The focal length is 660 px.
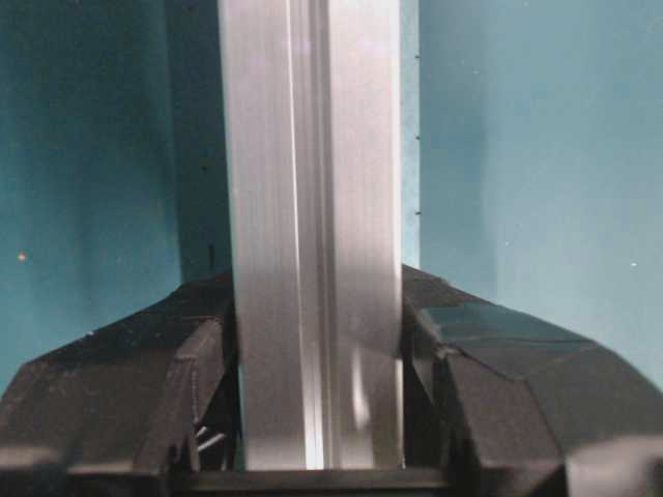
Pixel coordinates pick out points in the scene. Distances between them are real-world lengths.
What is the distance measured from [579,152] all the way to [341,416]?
0.094 m

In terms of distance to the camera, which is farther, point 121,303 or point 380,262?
point 121,303

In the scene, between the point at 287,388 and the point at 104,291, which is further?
the point at 104,291

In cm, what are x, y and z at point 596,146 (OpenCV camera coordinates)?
(6.9, -2.4, 16.4)

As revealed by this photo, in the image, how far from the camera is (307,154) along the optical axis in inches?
4.43

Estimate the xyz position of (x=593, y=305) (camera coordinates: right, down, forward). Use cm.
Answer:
(7.2, 1.6, 17.2)

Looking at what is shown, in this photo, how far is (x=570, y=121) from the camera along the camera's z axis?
163 mm

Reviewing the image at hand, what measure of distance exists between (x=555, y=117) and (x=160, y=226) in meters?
0.103

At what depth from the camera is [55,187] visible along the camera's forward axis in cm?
16.7

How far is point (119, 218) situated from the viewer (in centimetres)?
16.9

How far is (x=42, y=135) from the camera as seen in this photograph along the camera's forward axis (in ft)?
0.540

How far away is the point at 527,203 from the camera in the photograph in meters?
0.168

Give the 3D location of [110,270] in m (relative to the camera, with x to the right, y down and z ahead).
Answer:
(-0.054, 0.007, 0.171)

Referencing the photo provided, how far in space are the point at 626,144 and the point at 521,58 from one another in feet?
0.113

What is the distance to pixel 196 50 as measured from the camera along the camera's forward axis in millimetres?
160

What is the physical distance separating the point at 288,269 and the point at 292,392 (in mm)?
22

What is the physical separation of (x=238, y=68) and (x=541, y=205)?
9.3cm

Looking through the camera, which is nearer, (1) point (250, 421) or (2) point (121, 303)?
(1) point (250, 421)

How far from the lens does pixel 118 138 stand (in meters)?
0.165

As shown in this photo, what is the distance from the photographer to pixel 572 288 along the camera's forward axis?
17.2 cm

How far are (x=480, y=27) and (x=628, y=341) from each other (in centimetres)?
9.0
